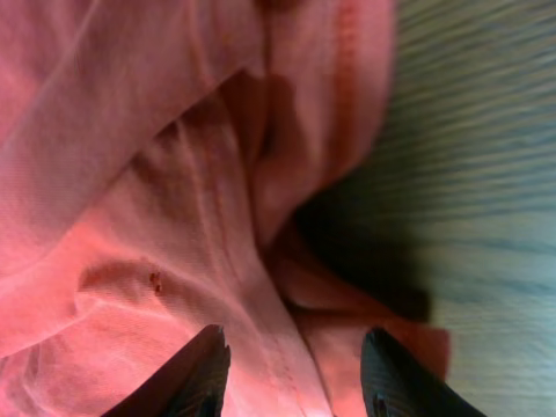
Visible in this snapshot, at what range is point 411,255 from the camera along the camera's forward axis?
99mm

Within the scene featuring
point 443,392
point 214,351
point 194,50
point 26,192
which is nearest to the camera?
point 443,392

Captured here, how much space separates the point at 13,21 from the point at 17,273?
3.99 inches

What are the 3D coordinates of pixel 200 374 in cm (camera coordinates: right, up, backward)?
(-1.5, -3.2, -7.3)

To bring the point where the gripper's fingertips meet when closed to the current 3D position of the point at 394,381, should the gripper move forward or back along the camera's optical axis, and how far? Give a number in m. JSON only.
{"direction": "back", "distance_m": 0.027}

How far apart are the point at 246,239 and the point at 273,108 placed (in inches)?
1.55

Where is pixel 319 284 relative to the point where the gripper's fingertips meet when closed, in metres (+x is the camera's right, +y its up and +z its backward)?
(0.009, 0.012, -0.017)

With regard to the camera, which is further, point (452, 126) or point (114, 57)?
point (114, 57)

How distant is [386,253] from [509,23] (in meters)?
0.060

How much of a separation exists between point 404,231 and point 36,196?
0.132 metres

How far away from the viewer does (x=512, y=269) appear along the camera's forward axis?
0.089 m

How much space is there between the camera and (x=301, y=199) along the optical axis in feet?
0.357

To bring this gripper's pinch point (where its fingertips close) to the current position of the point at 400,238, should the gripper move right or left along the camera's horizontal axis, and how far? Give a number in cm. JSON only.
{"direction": "right", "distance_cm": 2.9}

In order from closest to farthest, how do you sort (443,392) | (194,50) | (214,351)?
(443,392)
(214,351)
(194,50)

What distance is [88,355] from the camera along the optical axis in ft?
0.576

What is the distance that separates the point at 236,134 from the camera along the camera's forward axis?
0.109 m

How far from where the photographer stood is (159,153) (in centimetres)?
12.0

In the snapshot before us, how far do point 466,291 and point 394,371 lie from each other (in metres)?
0.040

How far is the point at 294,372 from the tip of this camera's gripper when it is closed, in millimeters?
33

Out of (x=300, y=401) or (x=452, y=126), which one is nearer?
(x=452, y=126)

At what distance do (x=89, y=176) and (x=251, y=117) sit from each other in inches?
2.60

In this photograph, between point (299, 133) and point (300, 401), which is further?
point (300, 401)

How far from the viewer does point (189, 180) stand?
0.118 metres

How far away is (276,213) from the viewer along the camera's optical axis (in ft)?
0.365

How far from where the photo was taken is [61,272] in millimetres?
160

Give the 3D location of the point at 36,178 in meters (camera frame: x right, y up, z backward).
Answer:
(-0.088, 0.011, -0.140)

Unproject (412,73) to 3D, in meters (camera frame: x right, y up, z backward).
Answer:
(0.032, 0.032, -0.086)
